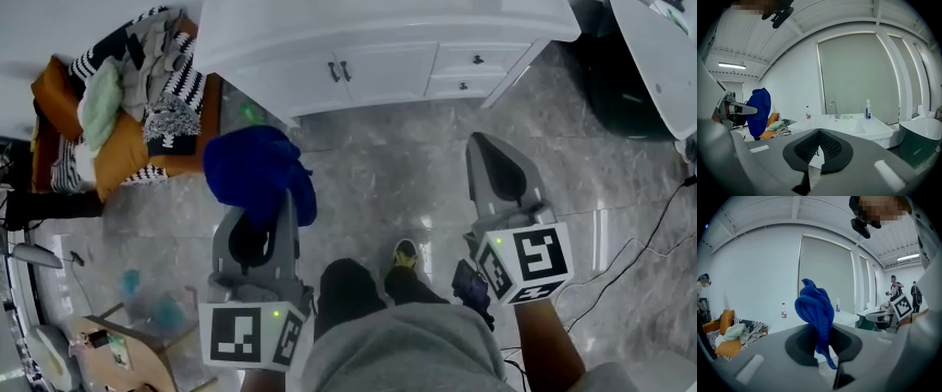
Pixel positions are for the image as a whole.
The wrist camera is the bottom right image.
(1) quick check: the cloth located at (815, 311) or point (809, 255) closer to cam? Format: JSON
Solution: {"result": "cloth located at (815, 311)"}
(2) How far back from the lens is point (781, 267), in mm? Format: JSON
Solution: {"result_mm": 779}
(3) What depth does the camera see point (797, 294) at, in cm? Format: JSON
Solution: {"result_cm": 103}
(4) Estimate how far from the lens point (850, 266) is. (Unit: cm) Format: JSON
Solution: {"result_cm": 150}
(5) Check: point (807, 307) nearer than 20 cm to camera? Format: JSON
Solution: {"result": true}
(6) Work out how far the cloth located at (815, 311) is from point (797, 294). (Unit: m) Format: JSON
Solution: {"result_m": 1.03}
